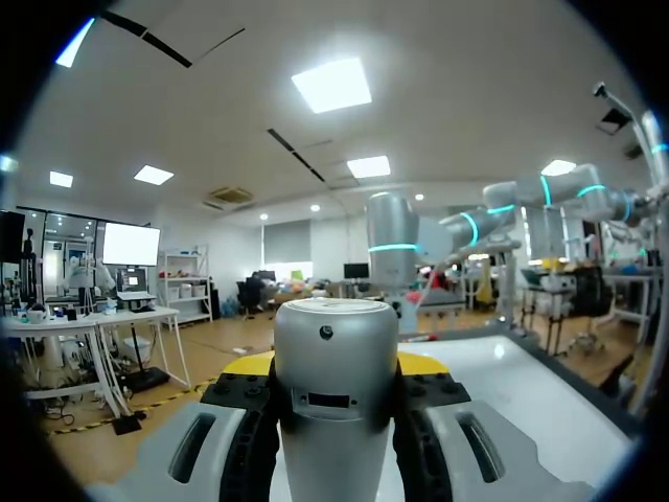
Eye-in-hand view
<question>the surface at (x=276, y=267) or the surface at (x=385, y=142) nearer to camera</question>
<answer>The surface at (x=385, y=142) is nearer the lens.</answer>
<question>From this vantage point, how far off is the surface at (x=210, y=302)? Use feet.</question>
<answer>The camera is 14.2 feet from the surface at (x=210, y=302).</answer>
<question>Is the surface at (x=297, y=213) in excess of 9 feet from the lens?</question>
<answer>Yes</answer>
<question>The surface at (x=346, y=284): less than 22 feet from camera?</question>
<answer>Yes</answer>
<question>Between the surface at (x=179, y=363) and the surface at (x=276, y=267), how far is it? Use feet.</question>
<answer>Somewhere around 12.5 feet.</answer>
